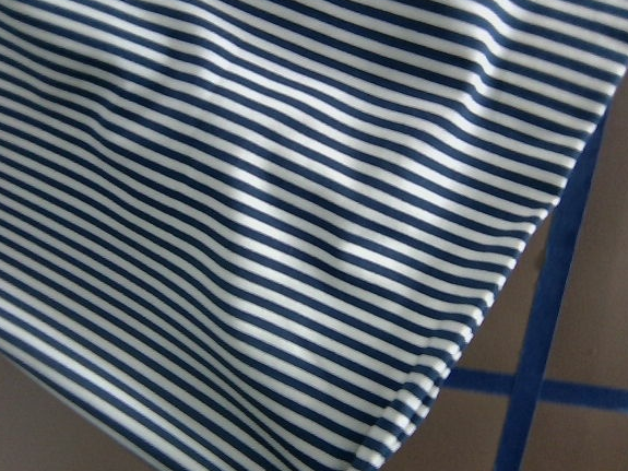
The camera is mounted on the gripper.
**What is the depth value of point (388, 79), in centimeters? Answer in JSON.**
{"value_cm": 19.8}

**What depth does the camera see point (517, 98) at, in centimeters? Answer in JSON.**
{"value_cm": 19.6}

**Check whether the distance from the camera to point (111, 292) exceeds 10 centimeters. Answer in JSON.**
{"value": true}

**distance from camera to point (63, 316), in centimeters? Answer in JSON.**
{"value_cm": 19.3}

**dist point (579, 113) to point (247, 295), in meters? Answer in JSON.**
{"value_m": 0.142}

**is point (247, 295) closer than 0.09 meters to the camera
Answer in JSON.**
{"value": false}

